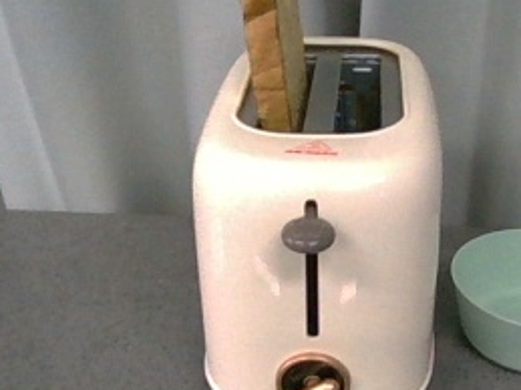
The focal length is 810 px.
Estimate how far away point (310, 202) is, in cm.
37.1
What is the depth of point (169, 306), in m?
0.570
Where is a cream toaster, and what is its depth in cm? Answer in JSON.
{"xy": [316, 222], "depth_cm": 36.1}
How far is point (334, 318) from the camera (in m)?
0.404
